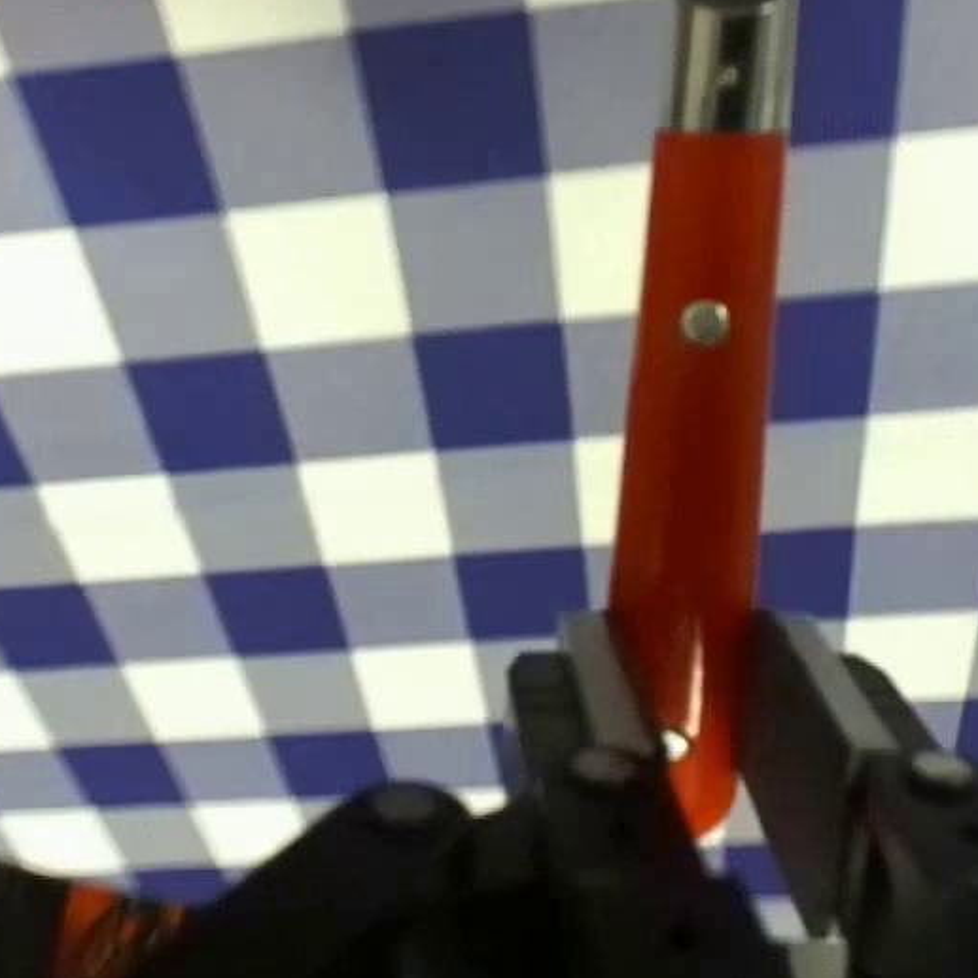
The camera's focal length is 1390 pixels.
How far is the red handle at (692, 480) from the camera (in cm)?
15.1
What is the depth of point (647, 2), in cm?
30.7
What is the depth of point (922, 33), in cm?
31.0
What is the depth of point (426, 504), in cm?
41.9
